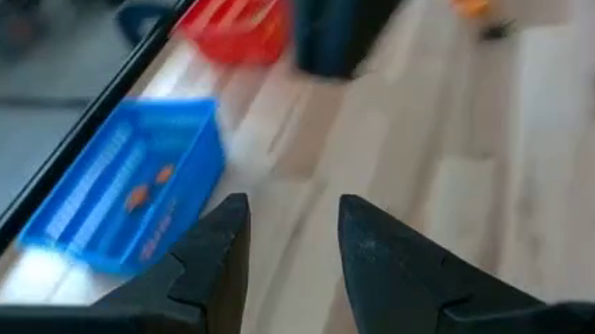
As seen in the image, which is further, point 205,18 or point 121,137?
point 205,18

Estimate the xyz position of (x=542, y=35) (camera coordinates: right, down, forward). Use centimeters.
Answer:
(19.6, -10.6, 37.4)

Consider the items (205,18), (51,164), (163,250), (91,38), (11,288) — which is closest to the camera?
(163,250)

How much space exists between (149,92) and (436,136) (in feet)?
1.08

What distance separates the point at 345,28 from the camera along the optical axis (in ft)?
0.37

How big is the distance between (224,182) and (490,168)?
0.656ft

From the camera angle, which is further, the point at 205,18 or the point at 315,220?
the point at 205,18

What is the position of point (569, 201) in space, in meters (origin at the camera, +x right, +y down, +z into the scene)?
(0.157, 0.020, 0.279)

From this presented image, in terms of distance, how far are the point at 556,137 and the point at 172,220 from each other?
0.871ft

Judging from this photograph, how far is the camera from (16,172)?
6.827 ft

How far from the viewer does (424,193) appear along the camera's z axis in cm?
31.3

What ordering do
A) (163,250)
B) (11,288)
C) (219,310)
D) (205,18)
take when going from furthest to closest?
(205,18) → (11,288) → (163,250) → (219,310)

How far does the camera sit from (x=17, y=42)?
3244 millimetres

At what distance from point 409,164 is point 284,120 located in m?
0.12

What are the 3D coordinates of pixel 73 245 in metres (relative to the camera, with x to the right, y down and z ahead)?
(-0.182, 0.064, 0.356)

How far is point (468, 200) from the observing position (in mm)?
299

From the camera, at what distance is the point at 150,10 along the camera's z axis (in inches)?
22.96

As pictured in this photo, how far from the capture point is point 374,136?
14.16 inches

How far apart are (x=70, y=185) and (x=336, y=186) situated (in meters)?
0.21

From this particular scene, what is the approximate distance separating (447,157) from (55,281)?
32.2 cm

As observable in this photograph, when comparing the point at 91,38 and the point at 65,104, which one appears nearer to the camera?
the point at 65,104

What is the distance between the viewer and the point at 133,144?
41.1cm

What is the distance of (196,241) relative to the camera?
3.06 inches
